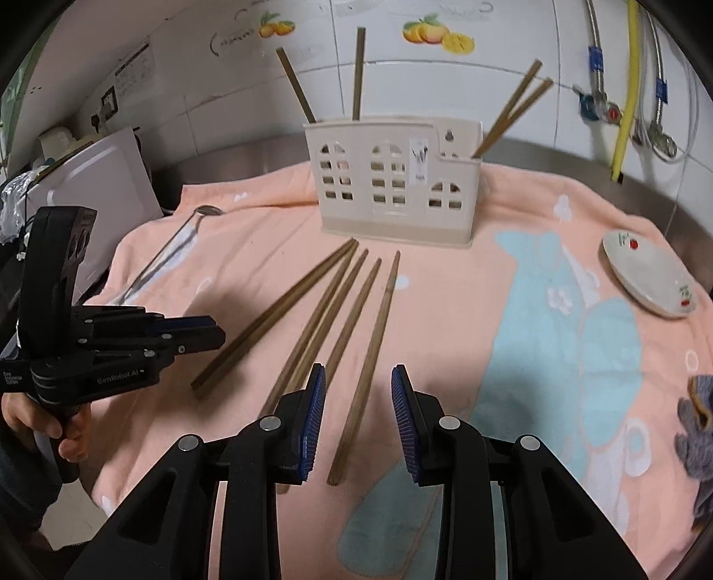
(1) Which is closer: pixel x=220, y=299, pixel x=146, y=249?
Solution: pixel x=220, y=299
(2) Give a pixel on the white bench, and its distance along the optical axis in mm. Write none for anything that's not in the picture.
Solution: none
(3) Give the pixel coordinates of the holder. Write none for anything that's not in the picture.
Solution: x=397, y=179
